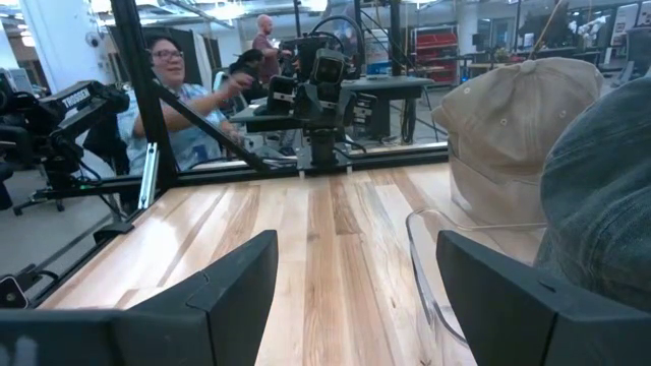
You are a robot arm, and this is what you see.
front-most of pixel (107, 57), pixel (271, 90) = Pixel (271, 90)
larger camera distance pixel (402, 86) or pixel (58, 252) = Pixel (58, 252)
pixel (557, 45) distance to camera = 429 cm
pixel (49, 235) depth value = 261 cm
pixel (359, 151) depth estimate = 84 cm
